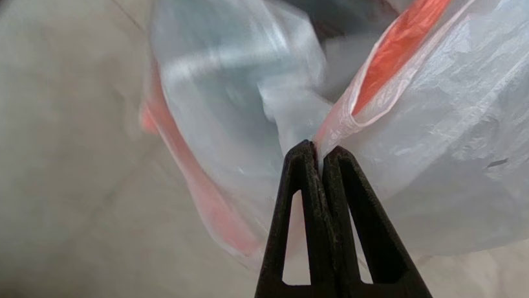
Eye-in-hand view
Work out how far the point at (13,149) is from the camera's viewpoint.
572 mm

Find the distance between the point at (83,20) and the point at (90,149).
165 mm

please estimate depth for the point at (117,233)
522 mm

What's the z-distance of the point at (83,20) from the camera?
549 mm

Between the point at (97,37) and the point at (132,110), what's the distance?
108 mm

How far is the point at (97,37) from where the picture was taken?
541 mm

